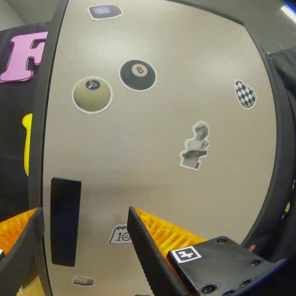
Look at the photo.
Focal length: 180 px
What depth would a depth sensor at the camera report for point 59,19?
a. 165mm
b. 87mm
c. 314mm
a
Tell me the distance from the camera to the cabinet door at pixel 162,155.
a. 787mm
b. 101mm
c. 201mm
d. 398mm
c
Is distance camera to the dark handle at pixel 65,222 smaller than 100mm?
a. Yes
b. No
b
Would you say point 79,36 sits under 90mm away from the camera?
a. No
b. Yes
a
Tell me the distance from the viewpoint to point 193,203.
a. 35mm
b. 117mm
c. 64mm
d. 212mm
d
